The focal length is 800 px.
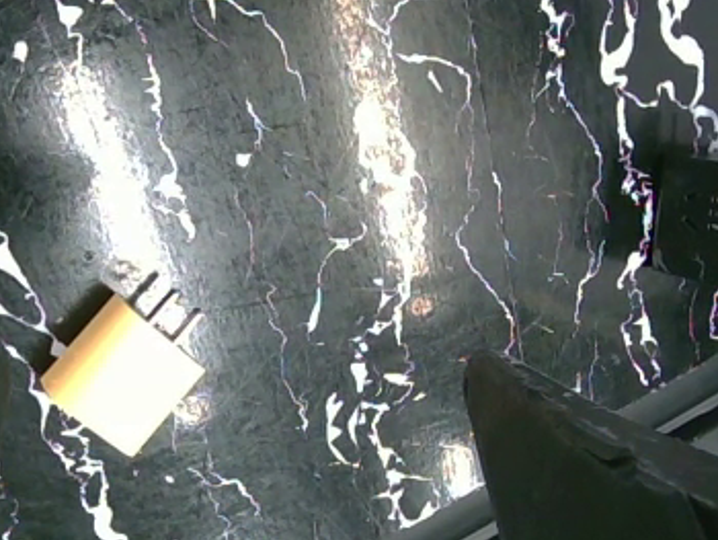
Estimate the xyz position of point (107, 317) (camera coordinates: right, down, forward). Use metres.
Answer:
(-0.088, 0.017, 0.273)

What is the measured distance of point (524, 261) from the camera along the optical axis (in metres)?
0.388

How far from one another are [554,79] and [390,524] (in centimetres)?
21.9

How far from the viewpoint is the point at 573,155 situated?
0.388 meters

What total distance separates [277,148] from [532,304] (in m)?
0.156

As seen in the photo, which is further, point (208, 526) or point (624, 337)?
point (624, 337)

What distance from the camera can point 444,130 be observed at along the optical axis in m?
0.349

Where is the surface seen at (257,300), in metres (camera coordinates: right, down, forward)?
(-0.042, 0.012, 0.323)

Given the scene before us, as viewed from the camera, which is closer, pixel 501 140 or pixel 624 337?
pixel 501 140

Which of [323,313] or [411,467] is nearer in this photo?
[323,313]

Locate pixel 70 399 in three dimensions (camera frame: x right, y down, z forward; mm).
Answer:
(-99, 45, 266)

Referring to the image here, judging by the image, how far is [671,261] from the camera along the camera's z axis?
1.372ft

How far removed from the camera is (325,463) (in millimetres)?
358

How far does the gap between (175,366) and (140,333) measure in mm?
19

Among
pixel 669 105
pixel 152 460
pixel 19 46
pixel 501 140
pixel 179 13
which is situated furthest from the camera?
pixel 669 105

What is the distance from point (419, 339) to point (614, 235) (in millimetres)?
118

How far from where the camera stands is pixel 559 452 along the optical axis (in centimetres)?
11.3

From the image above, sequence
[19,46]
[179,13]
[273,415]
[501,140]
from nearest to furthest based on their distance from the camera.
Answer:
[19,46] → [179,13] → [273,415] → [501,140]

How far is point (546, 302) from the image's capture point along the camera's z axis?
402 millimetres

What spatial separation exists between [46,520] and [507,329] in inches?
8.82

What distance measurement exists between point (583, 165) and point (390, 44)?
0.121 m

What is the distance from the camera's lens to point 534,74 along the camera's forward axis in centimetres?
36.6

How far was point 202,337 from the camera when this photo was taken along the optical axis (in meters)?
0.314
